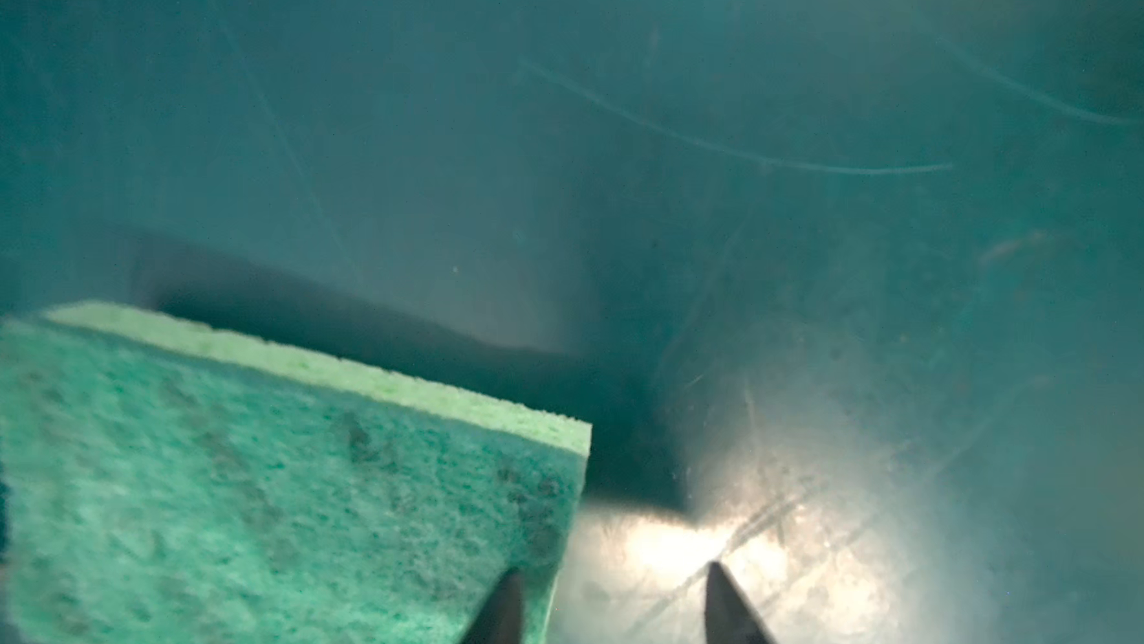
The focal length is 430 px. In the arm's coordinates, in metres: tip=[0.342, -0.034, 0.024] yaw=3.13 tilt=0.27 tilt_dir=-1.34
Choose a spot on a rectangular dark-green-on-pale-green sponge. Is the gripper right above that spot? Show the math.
Rectangular dark-green-on-pale-green sponge: at (273, 510)
Spot straight below the gripper: (618, 522)
Offset right in the image ≈ -0.069 m
Offset up in the image ≈ 0.014 m
Image right, in the arm's axes = (cos(yaw), sin(yaw)) = (cos(3.13), sin(3.13)) = (-1.000, 0.012)
Image up, in the arm's axes = (-sin(yaw), cos(yaw)) = (-0.012, -1.000)
Move = offset right × image right + offset up × image up = -0.069 × (-1.000, 0.012) + 0.014 × (-0.012, -1.000) = (0.069, -0.015) m
New position = tip + move = (0.342, -0.034) + (0.069, -0.015) = (0.411, -0.049) m
Length of the move = √(0.069² + (-0.015)²) = 0.071 m
Lined up (within 0.02 m)? 0.071 ≥ 0.02, so no
